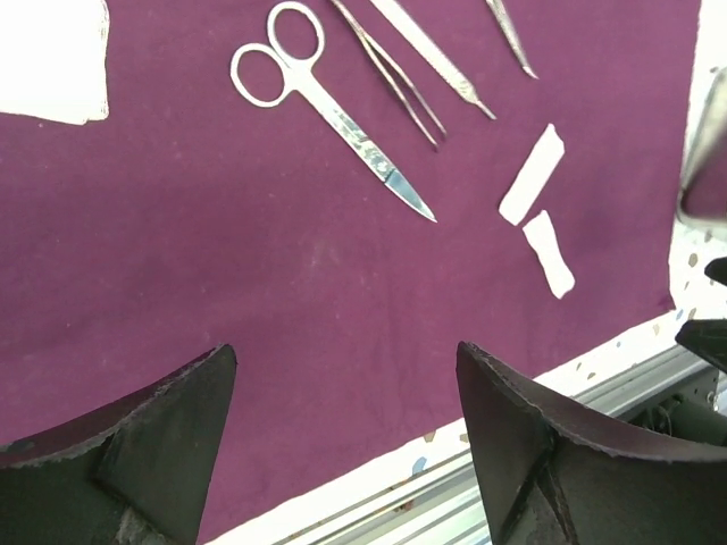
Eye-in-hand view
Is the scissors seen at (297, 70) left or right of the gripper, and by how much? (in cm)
left 2.6
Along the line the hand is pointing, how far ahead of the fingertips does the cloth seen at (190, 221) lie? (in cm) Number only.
7.2
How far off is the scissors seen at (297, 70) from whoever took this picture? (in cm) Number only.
20.8
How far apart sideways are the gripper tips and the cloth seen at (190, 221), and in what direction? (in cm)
left 7.3
